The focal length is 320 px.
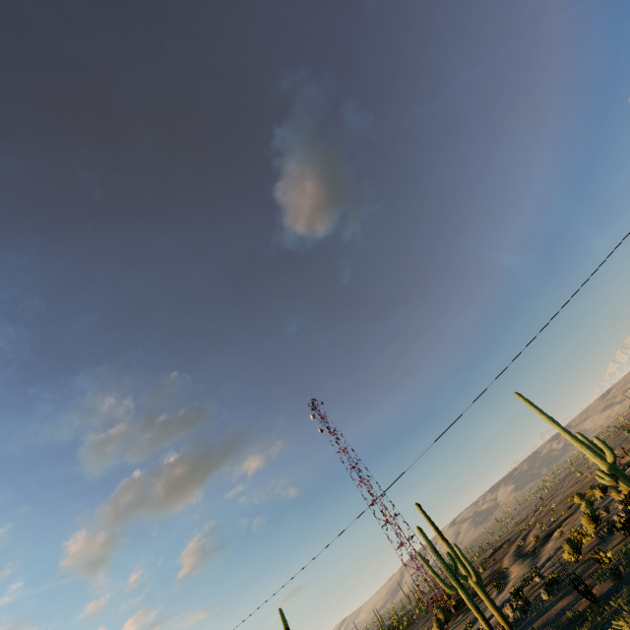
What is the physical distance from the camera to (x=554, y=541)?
1982 inches

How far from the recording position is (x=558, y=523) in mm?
64938

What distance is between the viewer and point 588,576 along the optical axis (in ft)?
75.7

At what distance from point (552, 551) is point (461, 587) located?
3414cm

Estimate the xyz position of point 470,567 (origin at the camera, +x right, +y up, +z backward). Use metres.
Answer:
(12.11, -19.73, -24.61)

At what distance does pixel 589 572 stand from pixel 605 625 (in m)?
11.4

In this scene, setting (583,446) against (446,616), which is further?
(446,616)

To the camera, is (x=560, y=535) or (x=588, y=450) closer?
(x=588, y=450)

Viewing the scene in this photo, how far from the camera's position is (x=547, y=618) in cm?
2127

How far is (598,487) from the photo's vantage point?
177 ft

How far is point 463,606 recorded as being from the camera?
201 feet

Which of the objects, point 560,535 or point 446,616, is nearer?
point 560,535

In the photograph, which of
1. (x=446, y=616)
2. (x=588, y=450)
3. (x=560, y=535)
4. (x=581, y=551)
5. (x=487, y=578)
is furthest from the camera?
(x=487, y=578)

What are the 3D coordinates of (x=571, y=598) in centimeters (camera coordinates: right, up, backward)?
(1721, -1906, -2114)

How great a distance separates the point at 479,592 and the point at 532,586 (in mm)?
15017

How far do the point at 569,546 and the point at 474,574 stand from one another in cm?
1218

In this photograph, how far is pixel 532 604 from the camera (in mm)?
26469

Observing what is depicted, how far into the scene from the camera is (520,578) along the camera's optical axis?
1731 inches

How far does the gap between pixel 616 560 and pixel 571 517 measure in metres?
53.5

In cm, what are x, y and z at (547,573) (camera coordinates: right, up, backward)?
(2414, -2679, -3266)

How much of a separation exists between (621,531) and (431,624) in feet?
229

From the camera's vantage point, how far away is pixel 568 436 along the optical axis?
21609mm

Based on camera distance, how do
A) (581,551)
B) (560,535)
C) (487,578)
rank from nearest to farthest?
(581,551)
(560,535)
(487,578)
